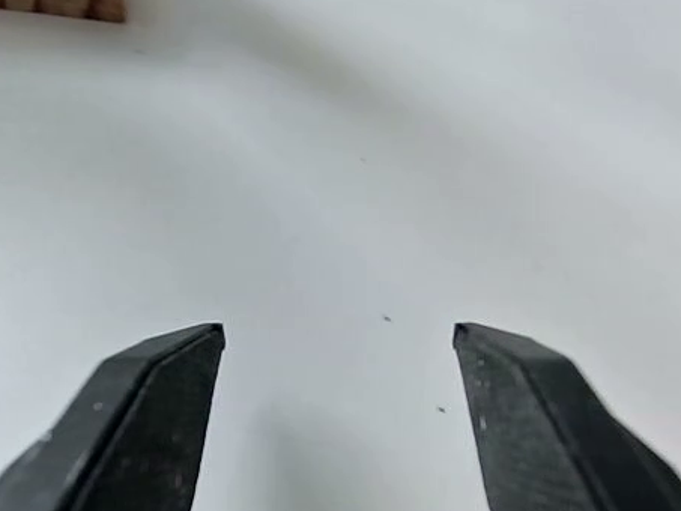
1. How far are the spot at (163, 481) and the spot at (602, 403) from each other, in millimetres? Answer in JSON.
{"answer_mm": 65}
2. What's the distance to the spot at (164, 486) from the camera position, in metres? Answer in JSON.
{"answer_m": 0.07}
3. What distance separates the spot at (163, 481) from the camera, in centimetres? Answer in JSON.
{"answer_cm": 7}
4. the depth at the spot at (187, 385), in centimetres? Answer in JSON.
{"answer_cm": 8}
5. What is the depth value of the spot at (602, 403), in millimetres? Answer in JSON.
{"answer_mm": 60}
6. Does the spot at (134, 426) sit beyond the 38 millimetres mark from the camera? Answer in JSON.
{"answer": true}
